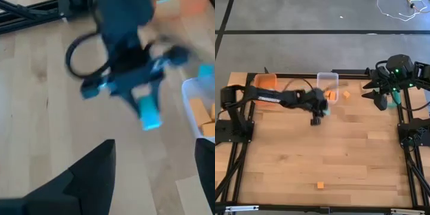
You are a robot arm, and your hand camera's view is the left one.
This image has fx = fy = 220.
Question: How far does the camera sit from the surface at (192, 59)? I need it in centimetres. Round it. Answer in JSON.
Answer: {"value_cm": 53}

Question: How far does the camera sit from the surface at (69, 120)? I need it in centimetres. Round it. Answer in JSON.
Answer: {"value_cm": 52}

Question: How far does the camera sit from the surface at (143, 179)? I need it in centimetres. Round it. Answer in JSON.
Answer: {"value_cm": 42}

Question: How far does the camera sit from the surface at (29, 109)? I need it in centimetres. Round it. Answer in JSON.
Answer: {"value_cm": 56}

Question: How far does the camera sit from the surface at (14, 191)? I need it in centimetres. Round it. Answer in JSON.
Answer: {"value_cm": 47}

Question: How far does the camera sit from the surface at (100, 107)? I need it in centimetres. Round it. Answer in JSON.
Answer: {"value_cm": 52}

